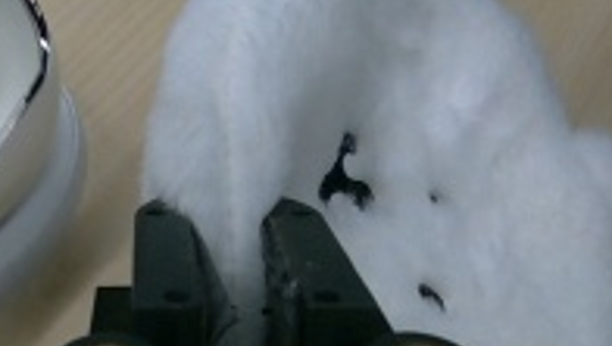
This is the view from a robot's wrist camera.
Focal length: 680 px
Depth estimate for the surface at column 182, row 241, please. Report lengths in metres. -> about 0.092 metres
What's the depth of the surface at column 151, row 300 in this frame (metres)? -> about 0.075 metres
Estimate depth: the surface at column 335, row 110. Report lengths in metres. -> about 0.143 metres
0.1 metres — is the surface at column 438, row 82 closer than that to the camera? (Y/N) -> N
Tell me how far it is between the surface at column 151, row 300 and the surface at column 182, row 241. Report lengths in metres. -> about 0.017 metres
